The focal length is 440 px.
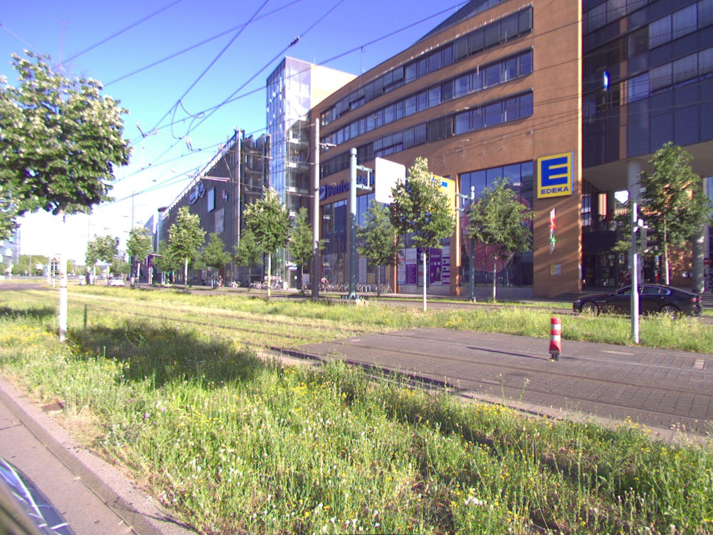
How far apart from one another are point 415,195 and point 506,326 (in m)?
6.80

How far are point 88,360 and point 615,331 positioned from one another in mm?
12103

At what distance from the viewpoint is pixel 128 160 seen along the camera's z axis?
31.7 ft

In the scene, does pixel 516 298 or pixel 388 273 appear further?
pixel 388 273

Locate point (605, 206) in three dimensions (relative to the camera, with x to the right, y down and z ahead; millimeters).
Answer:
(24485, -5793, 42567)

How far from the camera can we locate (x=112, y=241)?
50.3 meters

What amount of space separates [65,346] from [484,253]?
3260 centimetres

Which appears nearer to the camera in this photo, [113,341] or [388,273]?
[113,341]

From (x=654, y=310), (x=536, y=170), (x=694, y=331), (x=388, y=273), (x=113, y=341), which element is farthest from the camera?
(x=388, y=273)

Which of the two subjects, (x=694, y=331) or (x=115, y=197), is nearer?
(x=115, y=197)

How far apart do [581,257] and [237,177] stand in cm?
5648

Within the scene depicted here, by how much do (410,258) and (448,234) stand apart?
2533 cm

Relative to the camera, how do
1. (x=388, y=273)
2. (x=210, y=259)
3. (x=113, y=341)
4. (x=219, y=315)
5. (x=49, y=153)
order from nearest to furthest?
(x=49, y=153) → (x=113, y=341) → (x=219, y=315) → (x=388, y=273) → (x=210, y=259)

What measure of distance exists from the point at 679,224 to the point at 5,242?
29593 mm

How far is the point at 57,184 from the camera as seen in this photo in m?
8.38

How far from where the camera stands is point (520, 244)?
28194 mm

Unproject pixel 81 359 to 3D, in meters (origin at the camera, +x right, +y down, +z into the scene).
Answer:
(-4.30, 1.40, 7.18)

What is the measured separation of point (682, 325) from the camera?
484 inches

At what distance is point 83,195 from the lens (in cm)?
934

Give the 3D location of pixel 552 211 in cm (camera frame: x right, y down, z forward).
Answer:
(1440, -399, 3199)

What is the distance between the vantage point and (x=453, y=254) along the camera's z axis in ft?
126

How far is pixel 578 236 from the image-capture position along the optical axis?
3086 cm

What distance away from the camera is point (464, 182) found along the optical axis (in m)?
38.9
